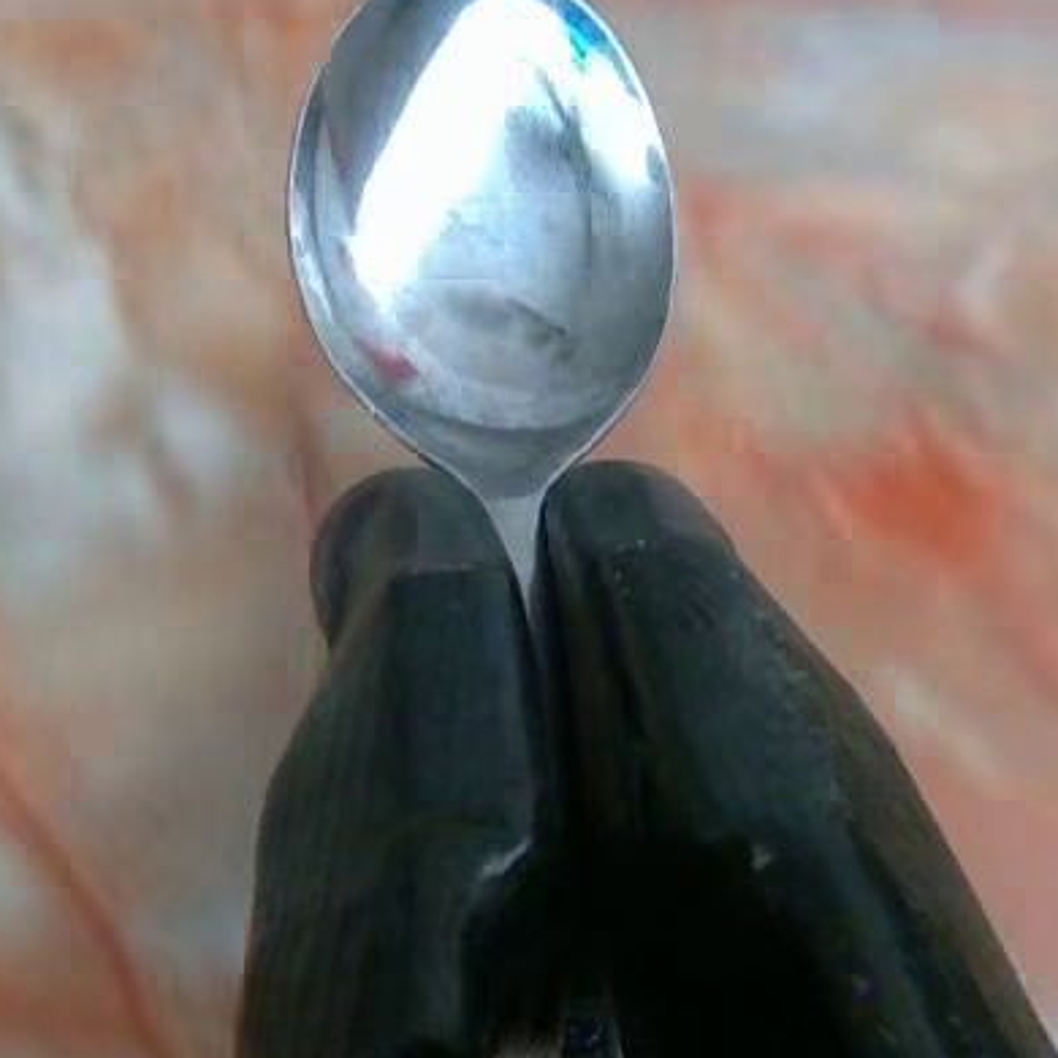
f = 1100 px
From this photo, how wide is the spoon?
41 mm
The spoon is how far from the camera?
107 mm
